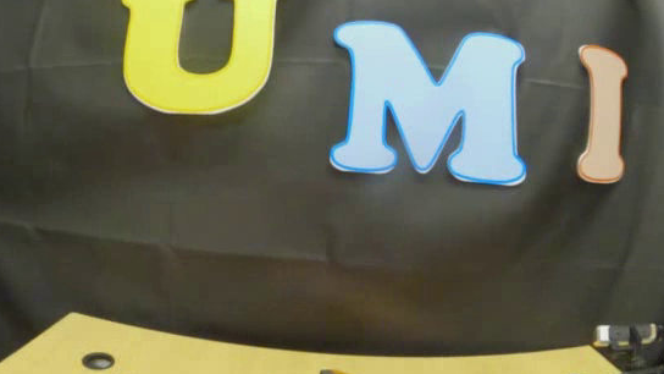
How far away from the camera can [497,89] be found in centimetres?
54.3

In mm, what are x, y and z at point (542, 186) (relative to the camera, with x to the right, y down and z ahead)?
(342, -5, 562)

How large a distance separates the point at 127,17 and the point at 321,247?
49.4 cm

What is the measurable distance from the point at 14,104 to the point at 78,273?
0.35 metres

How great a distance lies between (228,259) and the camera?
1.763 feet

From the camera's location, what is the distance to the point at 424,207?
1.818 feet

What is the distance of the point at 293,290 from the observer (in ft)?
1.80

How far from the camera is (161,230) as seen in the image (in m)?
0.53

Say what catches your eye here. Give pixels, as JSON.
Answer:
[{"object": "bench", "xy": [204, 366]}]

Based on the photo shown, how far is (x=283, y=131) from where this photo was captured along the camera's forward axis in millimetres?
537

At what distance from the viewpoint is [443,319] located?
1.851ft

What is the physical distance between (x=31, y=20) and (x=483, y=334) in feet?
3.19

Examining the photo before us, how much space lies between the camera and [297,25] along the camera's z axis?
1.703ft

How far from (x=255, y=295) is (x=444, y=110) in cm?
40.9

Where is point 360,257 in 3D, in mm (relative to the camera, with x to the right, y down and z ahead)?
(44, 112, 551)
